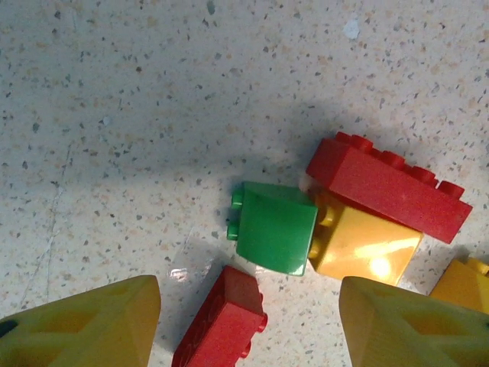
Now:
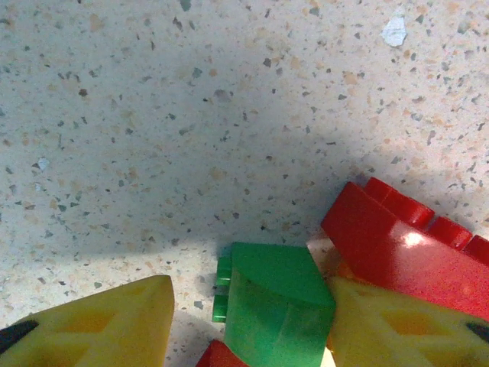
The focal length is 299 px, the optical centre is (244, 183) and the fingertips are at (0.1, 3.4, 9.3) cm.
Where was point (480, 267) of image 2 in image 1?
[413, 181]
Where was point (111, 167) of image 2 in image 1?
[155, 123]
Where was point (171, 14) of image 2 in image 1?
[201, 17]
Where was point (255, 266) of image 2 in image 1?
[259, 191]
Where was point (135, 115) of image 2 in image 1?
[174, 85]
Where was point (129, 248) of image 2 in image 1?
[164, 187]
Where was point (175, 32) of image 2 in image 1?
[204, 28]
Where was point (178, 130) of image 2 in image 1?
[204, 96]
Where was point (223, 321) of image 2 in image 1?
[235, 239]
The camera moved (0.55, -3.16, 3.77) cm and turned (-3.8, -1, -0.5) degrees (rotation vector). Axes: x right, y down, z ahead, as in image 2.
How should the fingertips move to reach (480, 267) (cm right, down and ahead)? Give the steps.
Same point in image 1: (413, 181)
Lens distortion: small
Corrected for the turn = (413, 181) rotated by (3.8, 1, 0.5) degrees = (420, 163)
Disparity in y = 163 − 267 = -104 px
Pixels from centre = 163 − 183 = -20 px
Depth = (focal length × move down − pixels from centre × move ahead) ÷ disparity = (299 × (-3.16) − (-20) × 3.77) ÷ (-104) = (-944.84 − (-75.4)) ÷ (-104) = -869.44 ÷ (-104) = 8.4 cm
Right of the camera = (x − centre x) × depth ÷ focal length = (480 − 244) × 8.4 ÷ 299 = 6.6 cm
Down from the camera = (y − centre y) × depth ÷ focal length = (267 − 183) × 8.4 ÷ 299 = 2.4 cm
From the fingertips = (right, down, depth) − fingertips = (6.6, 2.4, 8.4) − (0.1, 3.4, 9.3) = (6.5, -1.0, -0.9) cm
Between the fingers? no
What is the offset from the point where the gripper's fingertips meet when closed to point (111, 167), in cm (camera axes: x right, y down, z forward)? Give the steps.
Same point in image 1: (155, 123)
Lens distortion: small
Corrected for the turn = (155, 123) rotated by (3.8, 1, 0.5) degrees = (160, 102)
Disparity in y = 102 − 167 = -65 px
Pixels from centre = 102 − 183 = -81 px
Depth = (focal length × move down − pixels from centre × move ahead) ÷ disparity = (299 × (-3.16) − (-81) × 3.77) ÷ (-65) = (-944.84 − (-305.37)) ÷ (-65) = -639.47 ÷ (-65) = 9.8 cm
Right of the camera = (x − centre x) × depth ÷ focal length = (111 − 244) × 9.8 ÷ 299 = -4.4 cm
Down from the camera = (y − centre y) × depth ÷ focal length = (167 − 183) × 9.8 ÷ 299 = -0.5 cm
From the fingertips = (right, down, depth) − fingertips = (-4.4, -0.5, 9.8) − (0.1, 3.4, 9.3) = (-4.5, -3.9, 0.5) cm
Between the fingers? no
